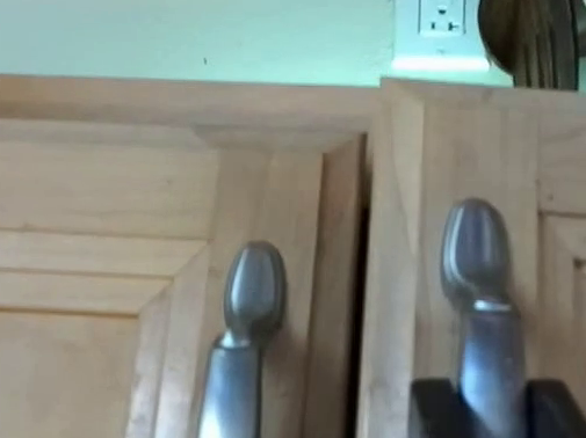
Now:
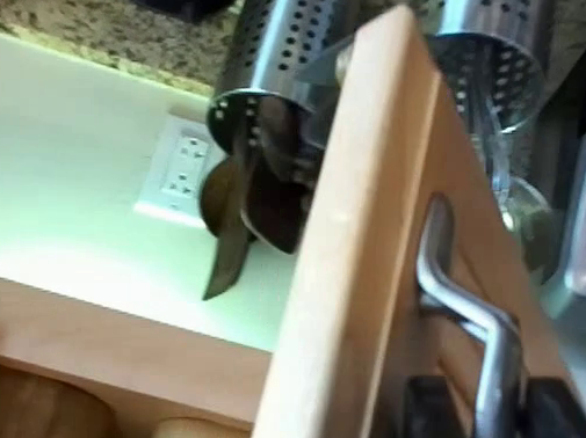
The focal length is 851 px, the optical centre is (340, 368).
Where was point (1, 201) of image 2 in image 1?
hidden
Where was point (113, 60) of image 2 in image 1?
out of view
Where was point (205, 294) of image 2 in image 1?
hidden
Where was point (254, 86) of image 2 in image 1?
out of view
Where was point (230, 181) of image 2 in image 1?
out of view
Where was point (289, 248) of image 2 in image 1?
out of view
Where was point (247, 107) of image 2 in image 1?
out of view
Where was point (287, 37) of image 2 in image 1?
out of view
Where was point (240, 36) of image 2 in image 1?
out of view
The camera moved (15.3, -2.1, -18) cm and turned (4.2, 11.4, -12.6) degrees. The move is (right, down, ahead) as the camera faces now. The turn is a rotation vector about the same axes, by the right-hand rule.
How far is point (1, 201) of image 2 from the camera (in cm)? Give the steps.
Match in image 1: hidden, so can't triangulate
Depth ≈ 78.5 cm
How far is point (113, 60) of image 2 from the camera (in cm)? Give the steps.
Match in image 1: out of view, so can't triangulate
Depth ≈ 85.0 cm
